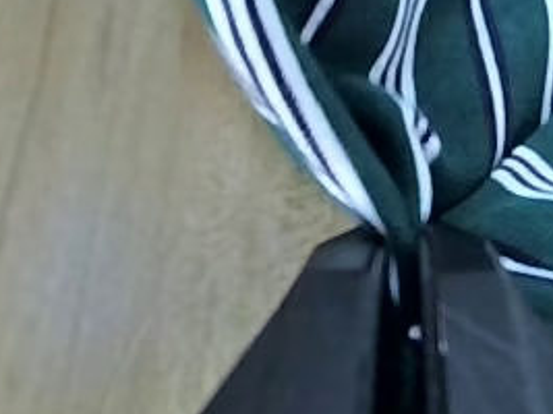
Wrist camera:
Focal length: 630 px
The range from the camera to the spot at (127, 1) is 12 cm.
From the camera's viewpoint, the farther of the spot at (131, 77) and the spot at (479, 388) is the spot at (131, 77).
The spot at (355, 164) is at a depth of 10 cm.
